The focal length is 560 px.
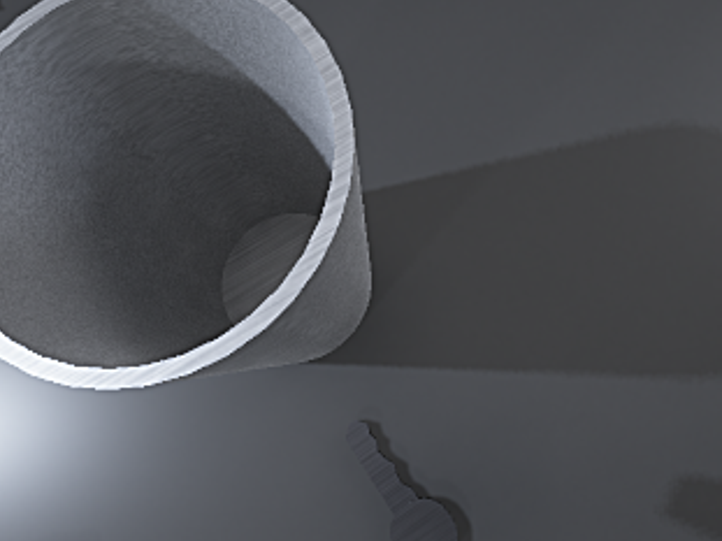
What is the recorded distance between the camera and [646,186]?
0.574ft

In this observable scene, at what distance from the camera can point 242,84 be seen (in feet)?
0.418

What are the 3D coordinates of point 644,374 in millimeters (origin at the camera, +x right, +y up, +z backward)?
(84, -31, -162)

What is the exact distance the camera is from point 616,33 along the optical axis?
189 mm

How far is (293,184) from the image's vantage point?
169 mm

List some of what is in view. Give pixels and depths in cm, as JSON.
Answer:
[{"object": "cup", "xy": [152, 184], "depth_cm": 14.7}]

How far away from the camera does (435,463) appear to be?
16.6cm

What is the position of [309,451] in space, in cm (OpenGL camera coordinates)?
(-1.5, -5.6, -17.3)

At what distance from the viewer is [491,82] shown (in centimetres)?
19.2

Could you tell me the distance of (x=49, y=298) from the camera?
11.1cm

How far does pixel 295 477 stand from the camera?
172 millimetres
